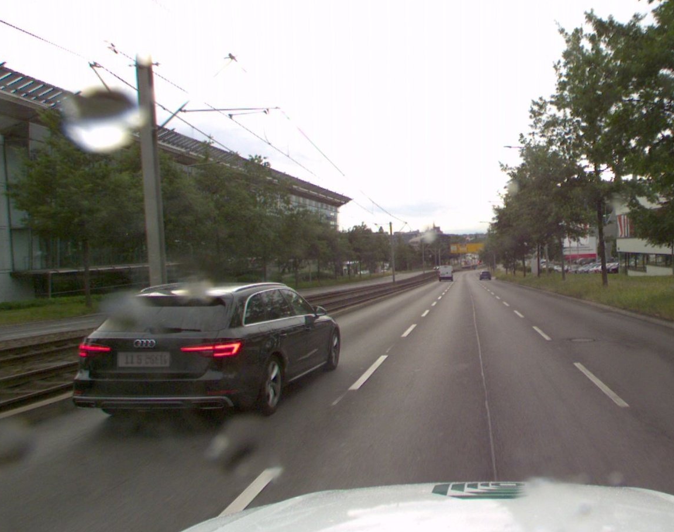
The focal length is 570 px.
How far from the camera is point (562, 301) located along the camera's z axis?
2385 centimetres

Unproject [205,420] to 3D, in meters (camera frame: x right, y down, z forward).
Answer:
(-1.02, 1.27, 5.12)

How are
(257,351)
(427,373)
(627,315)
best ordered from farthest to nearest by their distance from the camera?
(627,315) > (427,373) > (257,351)

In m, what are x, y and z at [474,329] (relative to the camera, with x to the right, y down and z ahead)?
(3.52, 1.59, 13.89)

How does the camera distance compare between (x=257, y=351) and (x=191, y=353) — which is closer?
(x=191, y=353)

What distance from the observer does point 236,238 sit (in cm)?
5401

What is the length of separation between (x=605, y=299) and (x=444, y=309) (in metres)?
6.24

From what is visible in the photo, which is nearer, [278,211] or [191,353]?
[191,353]

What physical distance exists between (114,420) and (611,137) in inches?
527

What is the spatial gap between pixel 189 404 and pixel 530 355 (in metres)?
6.45

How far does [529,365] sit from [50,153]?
37.8 m

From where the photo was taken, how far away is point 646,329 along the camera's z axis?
1217 cm

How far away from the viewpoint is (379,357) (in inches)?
397

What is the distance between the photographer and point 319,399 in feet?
23.3

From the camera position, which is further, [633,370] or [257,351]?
[633,370]

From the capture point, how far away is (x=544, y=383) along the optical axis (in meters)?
7.12

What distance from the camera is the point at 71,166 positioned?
126ft

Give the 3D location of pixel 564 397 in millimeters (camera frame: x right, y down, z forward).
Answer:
(2661, 1534, 6212)

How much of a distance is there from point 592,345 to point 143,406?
8.29 metres

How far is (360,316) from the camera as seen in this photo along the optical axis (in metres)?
19.7

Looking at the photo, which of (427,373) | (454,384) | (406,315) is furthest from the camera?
(406,315)

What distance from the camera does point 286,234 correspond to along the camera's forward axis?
215 ft

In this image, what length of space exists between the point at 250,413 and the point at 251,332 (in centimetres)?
79
